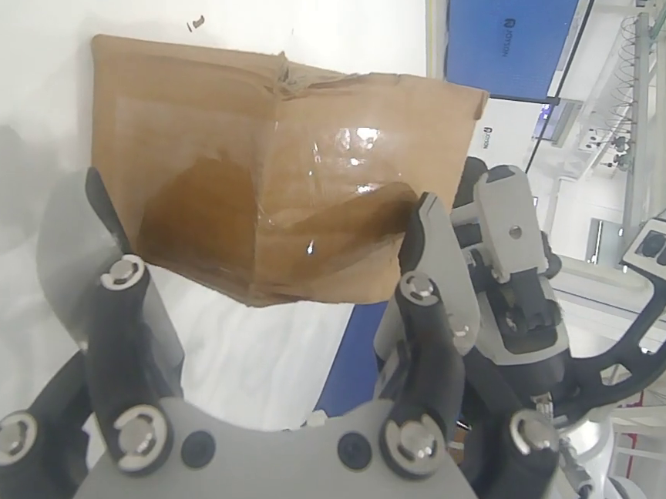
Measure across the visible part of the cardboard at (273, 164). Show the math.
Actual span ≈ 7.5 cm
Opposite edges: (251, 304), (290, 62)
Span in the image = √((290 − 251)² + (304 − 62)²) = 245 px
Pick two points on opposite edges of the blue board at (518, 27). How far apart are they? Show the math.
Actual span ≈ 92.5 cm
Opposite edges: (448, 23), (568, 30)
Span in the image = √((568 − 448)² + (30 − 23)²) = 120 px
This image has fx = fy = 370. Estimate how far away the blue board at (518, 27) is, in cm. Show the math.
Distance from the camera = focal length × actual span / span in the image = 370 × 92.5 / 120 = 285.2 cm
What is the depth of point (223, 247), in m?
0.11
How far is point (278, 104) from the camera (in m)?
0.10
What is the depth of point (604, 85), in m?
5.00
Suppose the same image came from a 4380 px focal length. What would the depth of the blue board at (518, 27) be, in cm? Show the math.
Distance from the camera = focal length × actual span / span in the image = 4380 × 92.5 / 120 = 3376.2 cm
